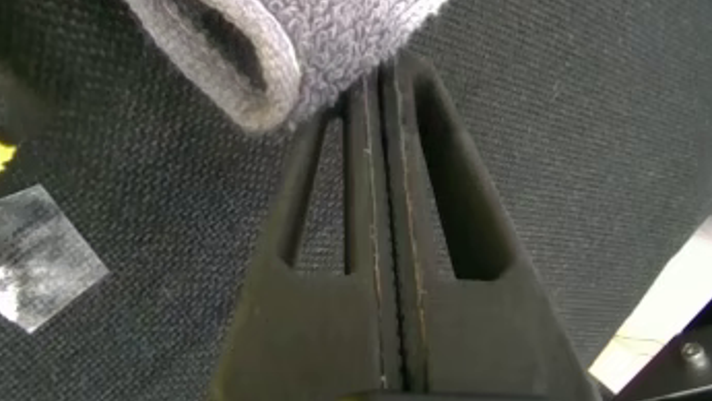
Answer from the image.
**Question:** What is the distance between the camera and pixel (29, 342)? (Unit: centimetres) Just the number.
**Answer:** 11.6

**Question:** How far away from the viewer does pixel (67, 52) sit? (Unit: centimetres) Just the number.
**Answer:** 10.4

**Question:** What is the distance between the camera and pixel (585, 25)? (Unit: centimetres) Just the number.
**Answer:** 19.1

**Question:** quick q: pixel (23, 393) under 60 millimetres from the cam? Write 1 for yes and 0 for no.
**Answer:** 0

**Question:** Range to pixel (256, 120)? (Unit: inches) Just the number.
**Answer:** 5.0

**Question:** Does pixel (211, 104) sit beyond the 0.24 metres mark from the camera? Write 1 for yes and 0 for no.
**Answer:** 0

